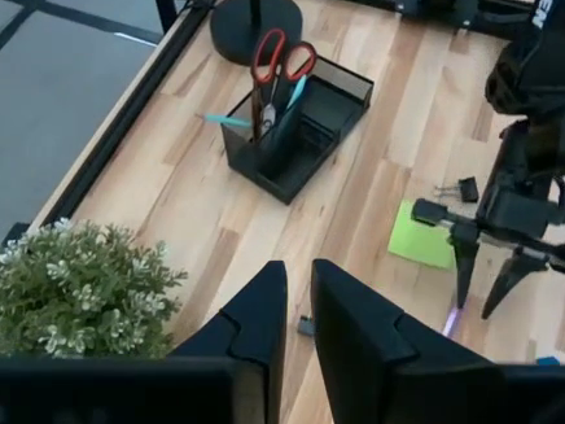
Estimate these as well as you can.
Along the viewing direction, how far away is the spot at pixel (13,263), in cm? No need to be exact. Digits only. 31
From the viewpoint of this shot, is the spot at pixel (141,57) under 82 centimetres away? no
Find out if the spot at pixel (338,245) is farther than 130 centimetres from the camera no
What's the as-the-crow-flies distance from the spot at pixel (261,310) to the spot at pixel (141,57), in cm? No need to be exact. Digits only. 195
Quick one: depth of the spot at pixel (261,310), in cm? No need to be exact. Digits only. 8
